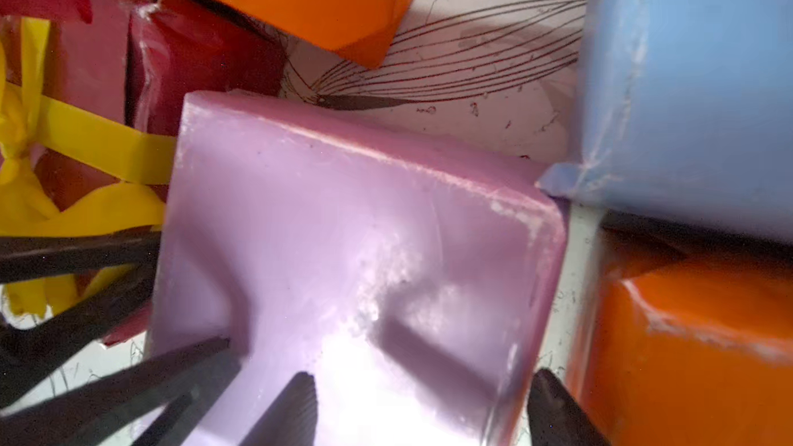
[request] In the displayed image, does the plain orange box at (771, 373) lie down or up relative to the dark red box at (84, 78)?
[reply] down
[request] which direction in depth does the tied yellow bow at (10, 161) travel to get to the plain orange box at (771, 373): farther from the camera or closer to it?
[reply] closer
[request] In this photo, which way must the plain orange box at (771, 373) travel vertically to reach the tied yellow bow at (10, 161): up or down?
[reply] up
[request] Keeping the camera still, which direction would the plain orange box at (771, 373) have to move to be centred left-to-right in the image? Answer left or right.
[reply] left
